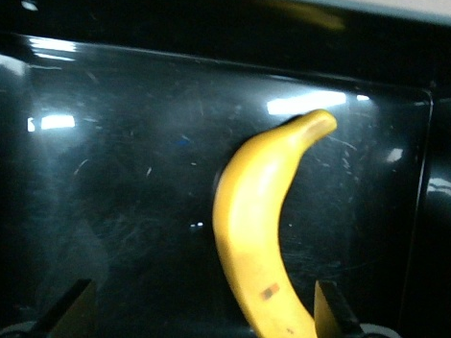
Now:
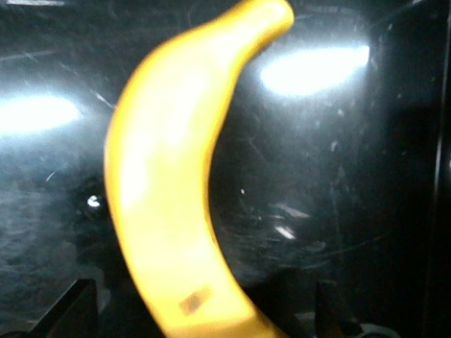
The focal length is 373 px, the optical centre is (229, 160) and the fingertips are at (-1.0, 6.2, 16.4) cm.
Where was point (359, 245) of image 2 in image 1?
[361, 265]
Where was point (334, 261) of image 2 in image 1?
[344, 274]
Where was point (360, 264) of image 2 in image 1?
[361, 277]
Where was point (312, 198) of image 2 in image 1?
[334, 232]
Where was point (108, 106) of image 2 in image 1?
[210, 164]
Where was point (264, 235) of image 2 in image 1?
[301, 254]
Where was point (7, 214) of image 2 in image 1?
[136, 230]
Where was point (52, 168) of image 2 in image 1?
[169, 202]
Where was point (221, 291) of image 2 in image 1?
[284, 288]
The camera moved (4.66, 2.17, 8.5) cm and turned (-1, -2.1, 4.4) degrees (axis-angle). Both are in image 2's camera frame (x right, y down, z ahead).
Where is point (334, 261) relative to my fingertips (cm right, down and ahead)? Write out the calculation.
In image 1: (344, 274)
Lens distortion: small
Without the rotation = (344, 274) rotated by (1, 2.1, -4.4) degrees = (367, 259)
Parallax in x = 367 − 334 = 33 px
Pixels from centre = 367 − 229 = 138 px
Depth = (focal length × move right − pixels from centre × move ahead) ÷ parallax = (373 × 4.66 − 138 × 8.5) ÷ 33 = (1738.18 − 1173) ÷ 33 = 565.18 ÷ 33 = 17.1 cm
Right of the camera = (x − centre x) × depth ÷ focal length = (334 − 229) × 17.1 ÷ 373 = 4.8 cm
Down from the camera = (y − centre y) × depth ÷ focal length = (261 − 160) × 17.1 ÷ 373 = 4.6 cm
From the fingertips = (right, down, depth) − fingertips = (4.8, 4.6, 17.1) − (-1.0, 6.2, 16.4) = (5.8, -1.6, 0.7) cm
If I closed now, would that point be between the fingertips? no
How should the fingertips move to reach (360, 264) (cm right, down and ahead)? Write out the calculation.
In image 1: (361, 277)
Lens distortion: small
Without the rotation = (361, 277) rotated by (1, 2.1, -4.4) degrees = (384, 260)
Parallax in x = 384 − 360 = 24 px
Pixels from centre = 384 − 229 = 155 px
Depth = (focal length × move right − pixels from centre × move ahead) ÷ parallax = (373 × 4.66 − 155 × 8.5) ÷ 24 = (1738.18 − 1317.5) ÷ 24 = 420.68 ÷ 24 = 17.5 cm
Right of the camera = (x − centre x) × depth ÷ focal length = (360 − 229) × 17.5 ÷ 373 = 6.1 cm
Down from the camera = (y − centre y) × depth ÷ focal length = (264 − 160) × 17.5 ÷ 373 = 4.9 cm
From the fingertips = (right, down, depth) − fingertips = (6.1, 4.9, 17.5) − (-1.0, 6.2, 16.4) = (7.1, -1.3, 1.1) cm
If I closed now, would that point be between the fingertips? no
